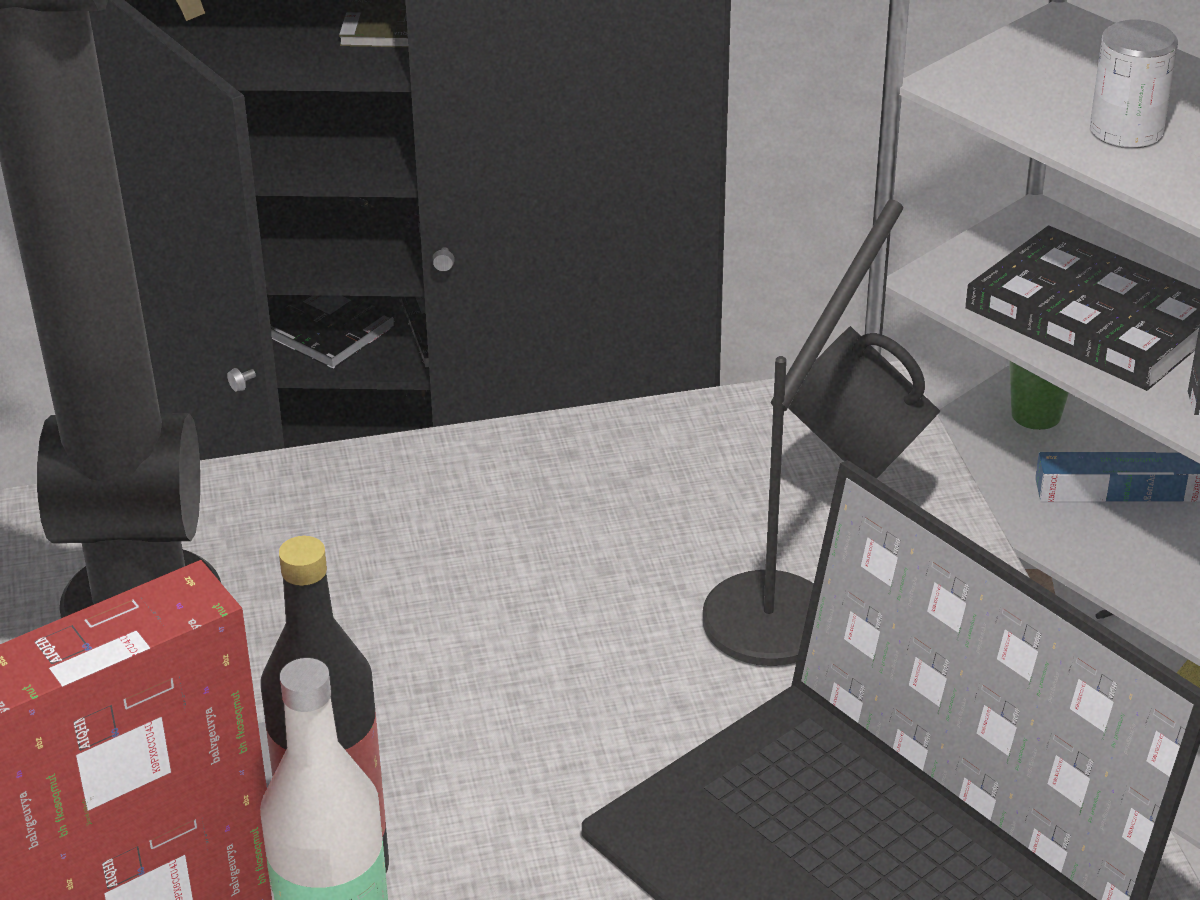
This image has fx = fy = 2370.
- Looking at this photo, what's the depth of the mug located at <864, 401>? Use meters. Round it. Number only.
= 1.9
- Estimate the distance between the camera and the bottle located at <320, 803>. Use meters. Round it. Number only.
= 1.5
- Quick check: how far is the mug located at <864, 401> from the spot at pixel <709, 305>? Use meters. Round it. Number only.
= 1.1
- what is distance between the bottle located at <320, 803> and the spot at pixel <806, 827>
Use meters. Round it. Number only.
= 0.4
- Depth reading at the spot at pixel <806, 827>? Use meters. Round it. Number only.
= 1.7
- Estimate how far from the lens the spot at pixel <604, 211> is. Use meters. Round it. Number only.
= 2.9
